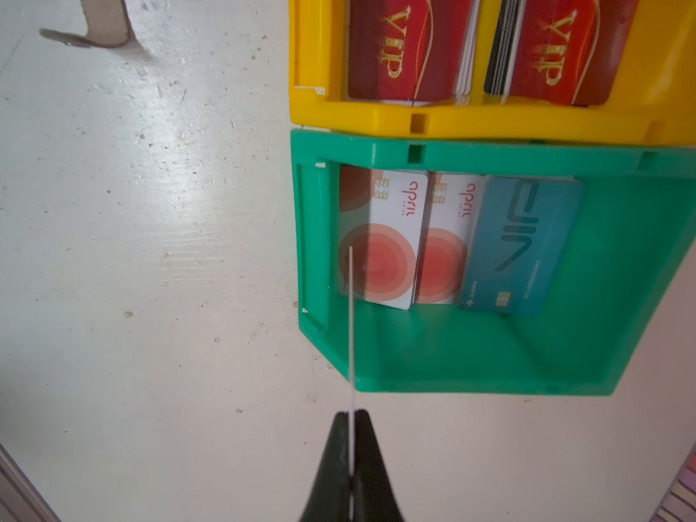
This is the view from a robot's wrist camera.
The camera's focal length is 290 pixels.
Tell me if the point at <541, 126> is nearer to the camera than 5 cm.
no
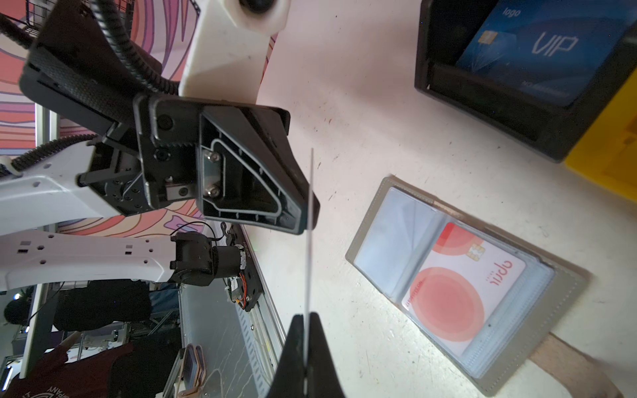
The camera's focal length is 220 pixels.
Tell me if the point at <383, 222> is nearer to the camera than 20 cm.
no
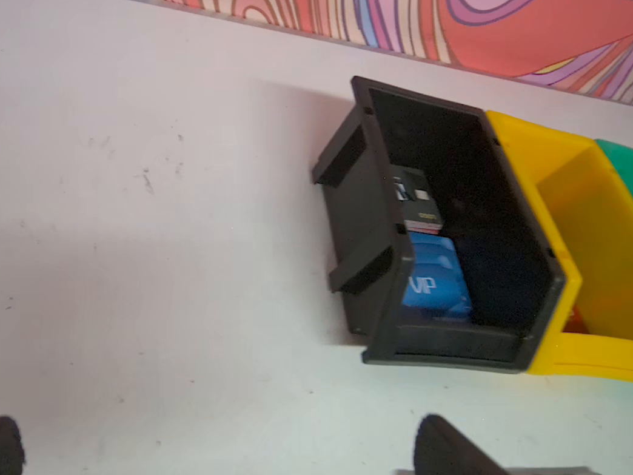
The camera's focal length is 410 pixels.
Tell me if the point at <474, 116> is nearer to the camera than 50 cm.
yes
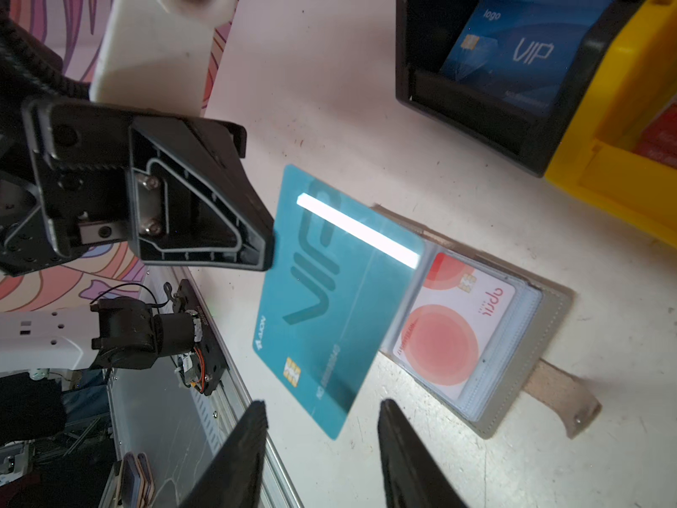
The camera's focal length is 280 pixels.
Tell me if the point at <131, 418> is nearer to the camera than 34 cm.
no
